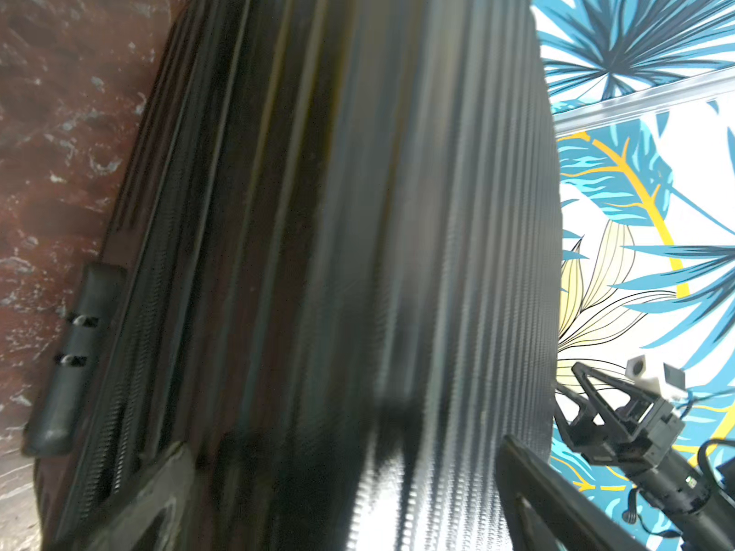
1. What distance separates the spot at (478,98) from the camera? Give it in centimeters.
13.4 centimeters from the camera.
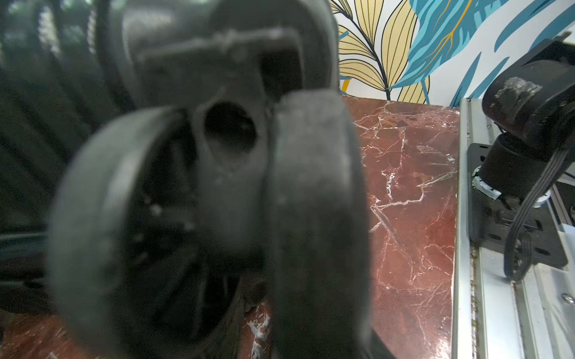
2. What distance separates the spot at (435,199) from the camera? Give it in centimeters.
27.4 centimeters from the camera.
